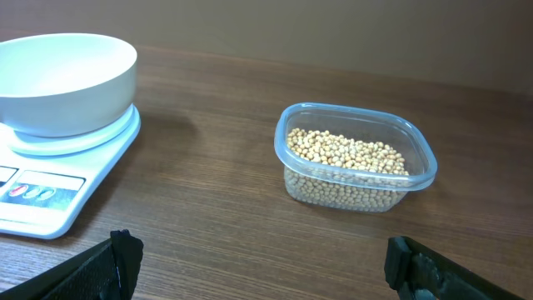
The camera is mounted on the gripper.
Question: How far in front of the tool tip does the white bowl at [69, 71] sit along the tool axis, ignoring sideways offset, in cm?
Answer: Approximately 30.0 centimeters.

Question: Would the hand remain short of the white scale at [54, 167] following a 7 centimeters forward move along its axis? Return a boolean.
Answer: True

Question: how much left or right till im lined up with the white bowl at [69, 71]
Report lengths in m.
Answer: 0.266 meters to the left.

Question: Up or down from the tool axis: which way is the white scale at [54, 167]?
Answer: Down.

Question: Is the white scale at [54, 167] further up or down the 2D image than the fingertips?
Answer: Up.

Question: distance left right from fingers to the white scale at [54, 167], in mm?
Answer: 222 millimeters to the left.

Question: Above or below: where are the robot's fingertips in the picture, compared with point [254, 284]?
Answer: Above.

